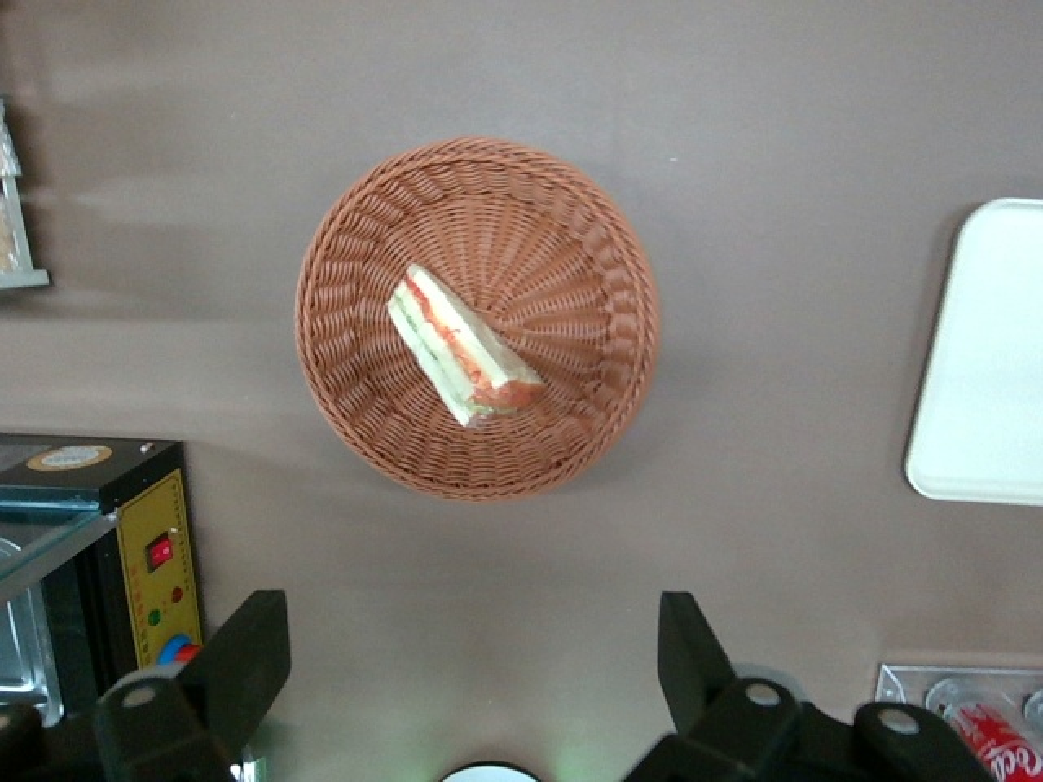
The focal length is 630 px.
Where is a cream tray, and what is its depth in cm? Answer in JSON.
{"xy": [994, 359], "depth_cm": 55.3}
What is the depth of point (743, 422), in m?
0.578
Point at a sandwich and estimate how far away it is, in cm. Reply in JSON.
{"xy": [462, 346], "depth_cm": 46.9}
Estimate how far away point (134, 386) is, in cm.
58.4
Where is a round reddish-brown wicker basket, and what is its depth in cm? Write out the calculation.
Location: (571, 245)
Edges: (348, 191), (606, 449)
Size in the image = sqrt((606 - 348)^2 + (449 - 191)^2) = 365 px
True size ≈ 29.2 cm
Depth = focal length * true size / size in the image = 630 * 29.2 / 365 = 50.4 cm
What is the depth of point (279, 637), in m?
0.145
